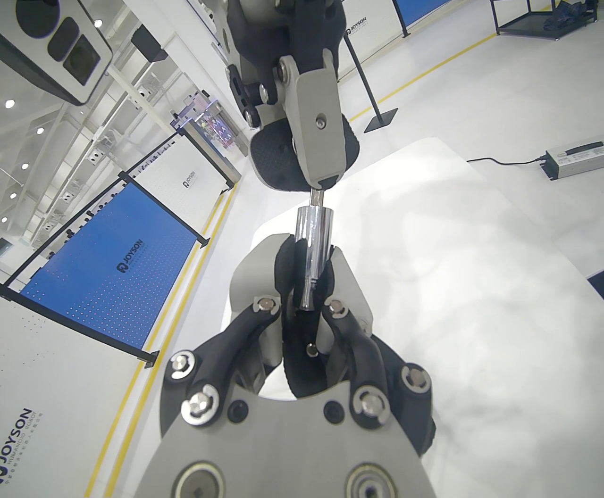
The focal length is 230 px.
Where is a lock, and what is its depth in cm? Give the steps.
Pixel: (313, 235)
Edges: (306, 310), (317, 189)
Size in the image = √((317 - 306)² + (310 - 189)²) = 121 px
True size ≈ 6.1 cm
Distance from the camera = focal length · true size / size in the image = 230 · 6.1 / 121 = 11.6 cm
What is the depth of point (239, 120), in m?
4.704
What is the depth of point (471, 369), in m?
0.248
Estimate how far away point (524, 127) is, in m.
1.156
